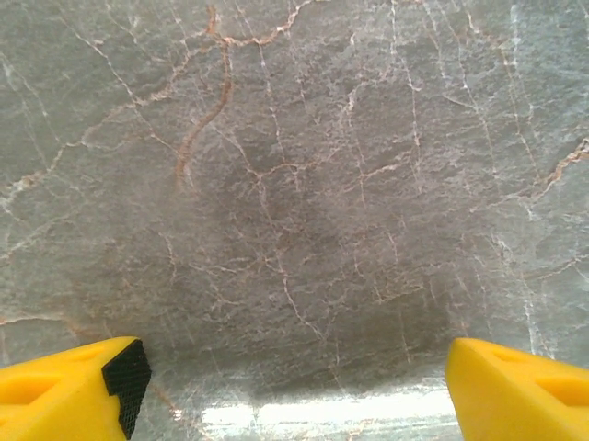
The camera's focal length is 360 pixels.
Estimate, in the real 3D scene, the distance from pixel (247,322) to pixel (247,386).
Answer:
1.8 cm.
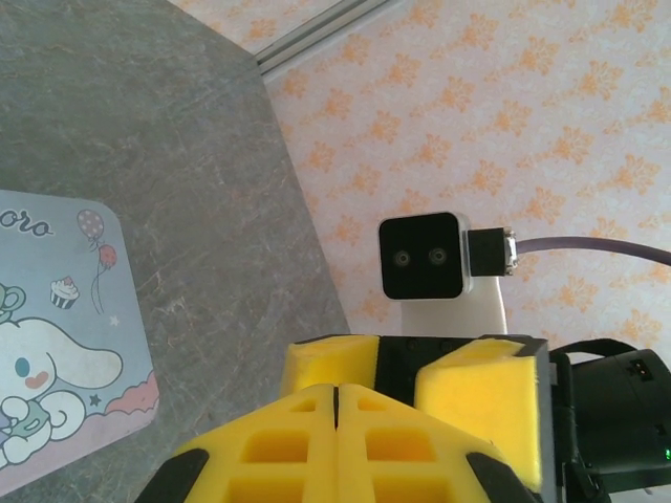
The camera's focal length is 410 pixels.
Estimate, in the real 3D scene, the distance from pixel (435,58) to pixel (565,291).
Answer:
41.9 cm.
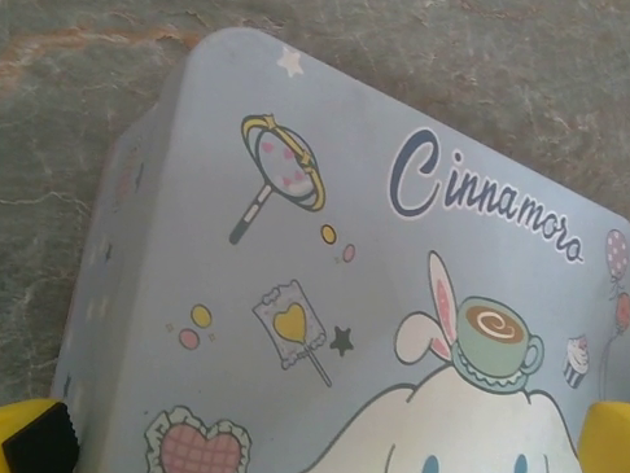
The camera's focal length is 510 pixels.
Estimate, in the real 3D scene, the distance from pixel (306,366) to pixel (451,329).
Answer:
4.2 cm.
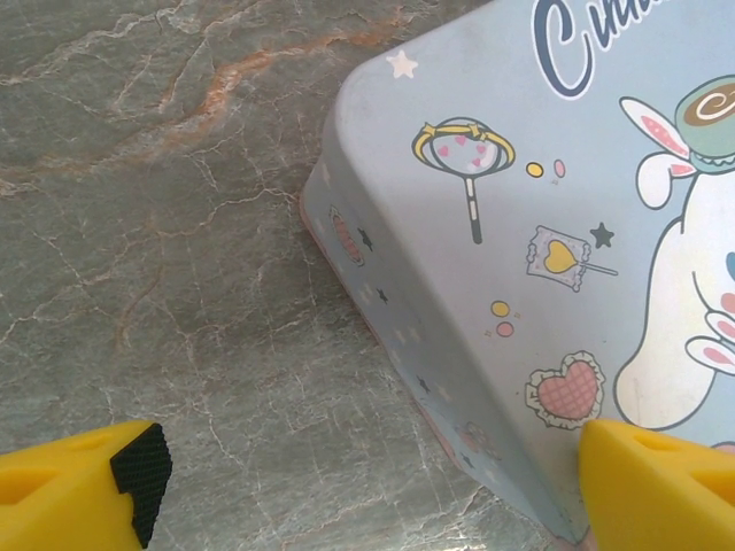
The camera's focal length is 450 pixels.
Estimate, in the real 3D scene, the distance from pixel (403,372) to pixel (240,335).
Answer:
5.6 cm.
